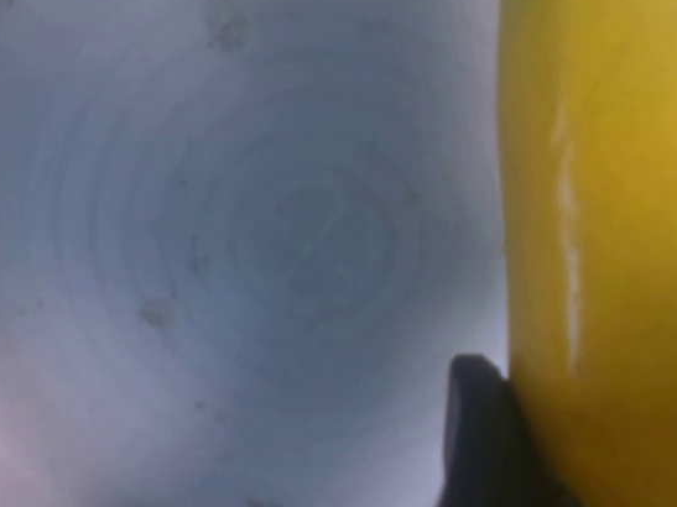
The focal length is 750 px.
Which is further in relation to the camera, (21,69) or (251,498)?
(251,498)

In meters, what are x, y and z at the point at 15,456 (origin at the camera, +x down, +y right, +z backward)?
(0.045, -0.072, -0.166)

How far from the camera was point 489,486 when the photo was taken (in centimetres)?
7.8

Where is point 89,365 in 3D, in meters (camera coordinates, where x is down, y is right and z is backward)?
(0.024, -0.054, -0.161)

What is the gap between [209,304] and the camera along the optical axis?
15.8 cm

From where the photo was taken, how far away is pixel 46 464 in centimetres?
16.7

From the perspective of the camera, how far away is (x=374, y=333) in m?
0.16

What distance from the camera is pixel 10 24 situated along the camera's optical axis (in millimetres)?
143

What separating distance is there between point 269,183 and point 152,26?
0.120 feet

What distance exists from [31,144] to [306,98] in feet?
0.18

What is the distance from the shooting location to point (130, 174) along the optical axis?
0.15 metres

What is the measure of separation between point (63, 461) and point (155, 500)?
22mm

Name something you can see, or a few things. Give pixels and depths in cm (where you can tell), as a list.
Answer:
- yellow skin (618, 273)
- plate floor (248, 247): 15.6 cm

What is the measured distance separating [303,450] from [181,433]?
1.09 inches

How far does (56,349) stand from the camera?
16.0 cm

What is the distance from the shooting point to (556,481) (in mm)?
80
